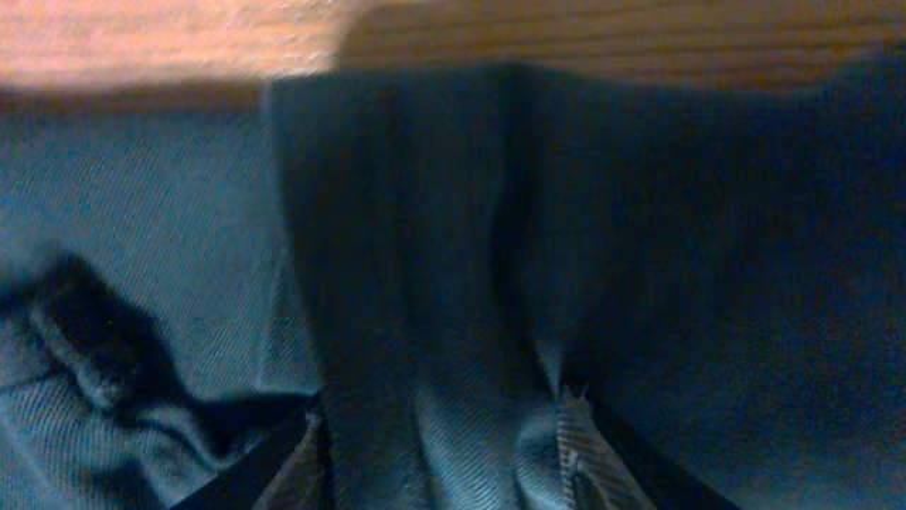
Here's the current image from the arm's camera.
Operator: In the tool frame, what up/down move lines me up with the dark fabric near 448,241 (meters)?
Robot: 0.035 m up
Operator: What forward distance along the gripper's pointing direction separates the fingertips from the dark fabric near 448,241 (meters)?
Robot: 0.012 m
